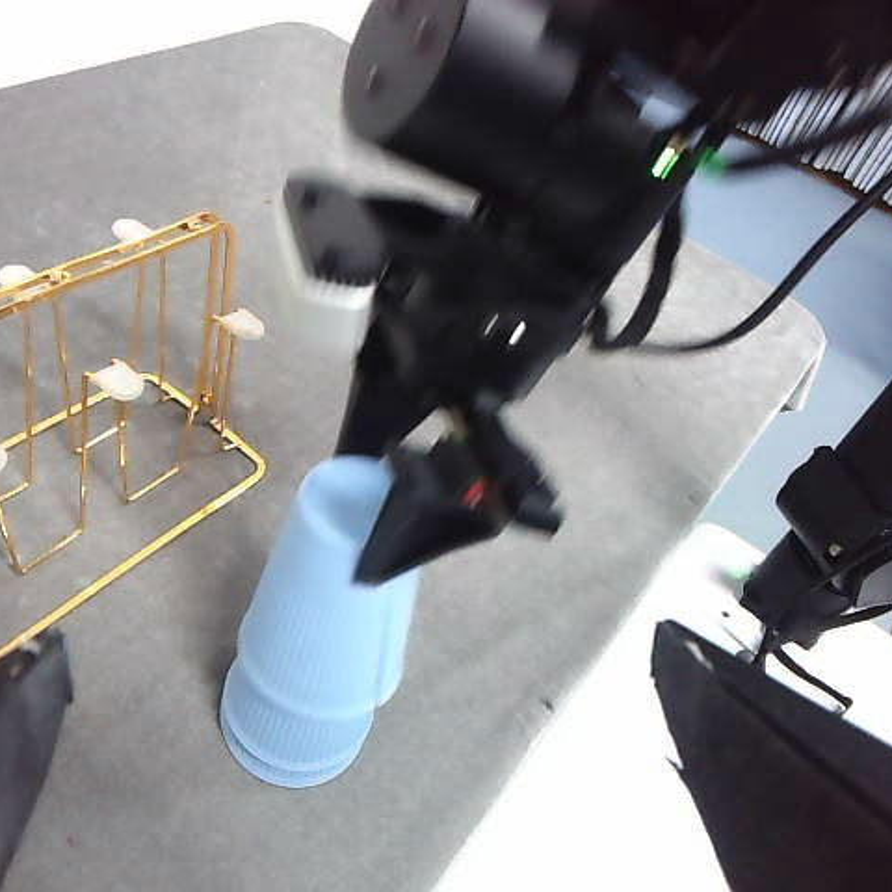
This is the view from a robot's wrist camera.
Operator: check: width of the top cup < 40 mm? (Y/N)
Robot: N
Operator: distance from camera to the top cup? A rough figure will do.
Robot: roughly 345 mm
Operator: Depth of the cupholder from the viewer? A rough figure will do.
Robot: roughly 585 mm
